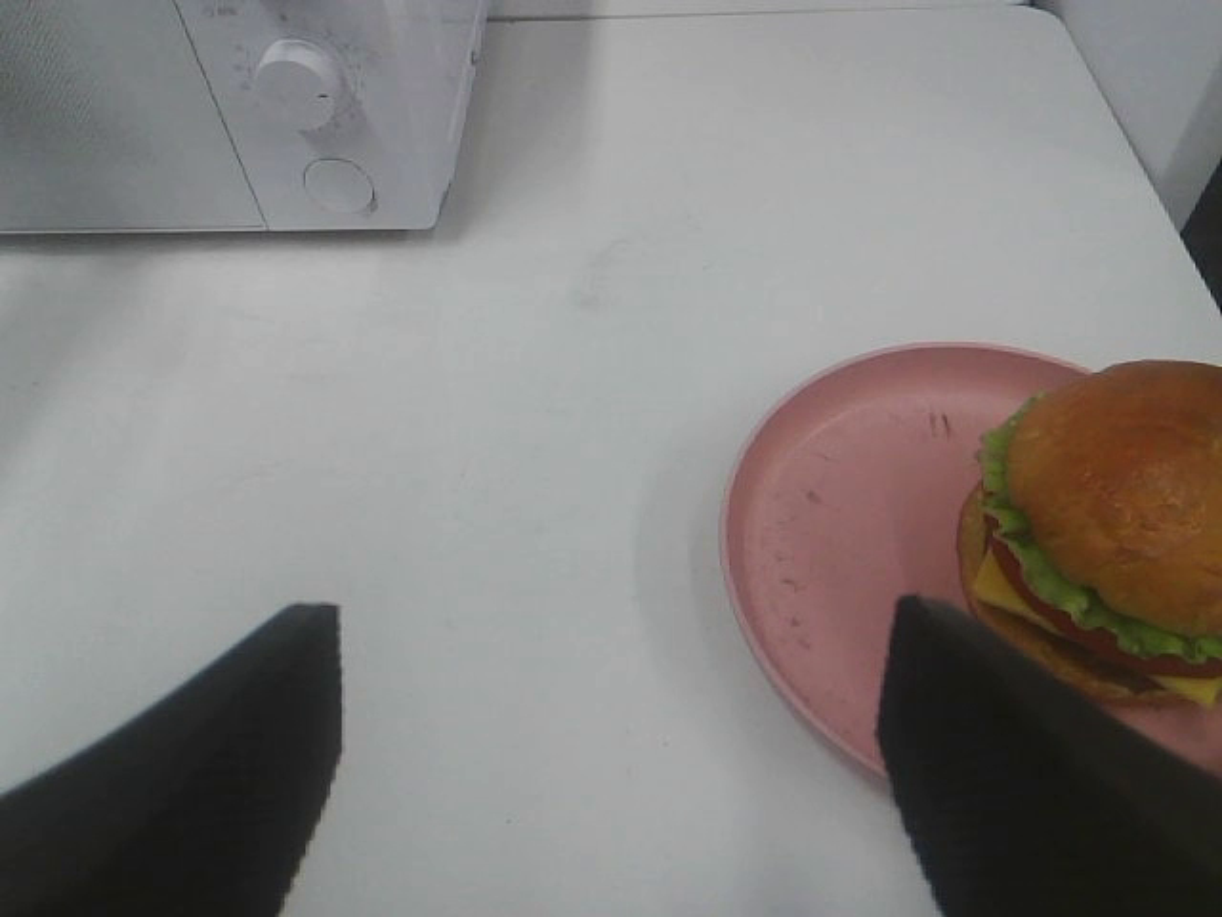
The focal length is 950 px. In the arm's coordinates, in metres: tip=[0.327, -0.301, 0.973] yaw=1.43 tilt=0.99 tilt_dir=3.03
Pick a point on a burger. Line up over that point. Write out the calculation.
Burger: at (1119, 516)
Where the gripper would land: below the picture
Offset right in the picture ≈ 0.153 m
Offset up in the picture ≈ 0.103 m
Picture right, in the arm's axes = (cos(yaw), sin(yaw)) = (cos(1.43), sin(1.43)) = (0.140, 0.990)
Picture up, in the arm's axes = (-sin(yaw), cos(yaw)) = (-0.990, 0.140)
Move = offset right · picture right + offset up · picture up = 0.153 · (0.140, 0.990) + 0.103 · (-0.990, 0.140) = (-0.081, 0.166) m
Target = tip + move = (0.327, -0.301) + (-0.081, 0.166) = (0.246, -0.135) m
Distance to move = √((-0.081)² + 0.166²) = 0.185 m
Lined up before the move (within 0.02 m)? 0.185 ≥ 0.02, so no
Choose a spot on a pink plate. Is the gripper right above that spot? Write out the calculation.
Pink plate: at (842, 516)
Where the gripper would land: below the picture
Offset right in the picture ≈ 0.092 m
Offset up in the picture ≈ 0.156 m
Picture right, in the arm's axes = (cos(yaw), sin(yaw)) = (cos(1.43), sin(1.43)) = (0.140, 0.990)
Picture up, in the arm's axes = (-sin(yaw), cos(yaw)) = (-0.990, 0.140)
Move = offset right · picture right + offset up · picture up = 0.092 · (0.140, 0.990) + 0.156 · (-0.990, 0.140) = (-0.142, 0.113) m
Target = tip + move = (0.327, -0.301) + (-0.142, 0.113) = (0.185, -0.188) m
Distance to move = √((-0.142)² + 0.113²) = 0.181 m
Lined up (within 0.02 m)? 0.181 ≥ 0.02, so no
